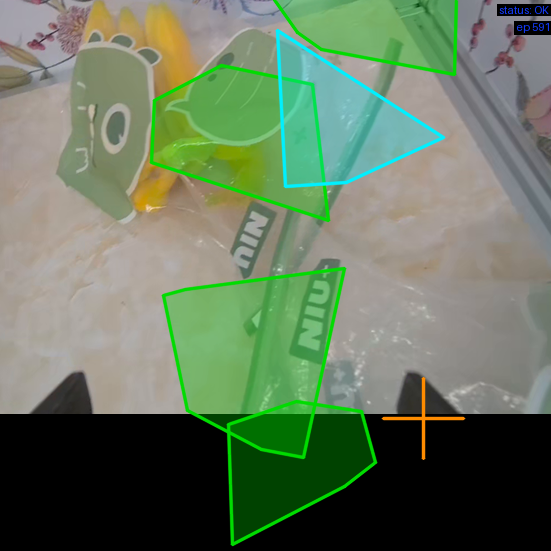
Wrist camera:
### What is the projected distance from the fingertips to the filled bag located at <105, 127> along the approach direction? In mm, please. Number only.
280

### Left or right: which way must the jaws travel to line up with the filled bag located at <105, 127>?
left

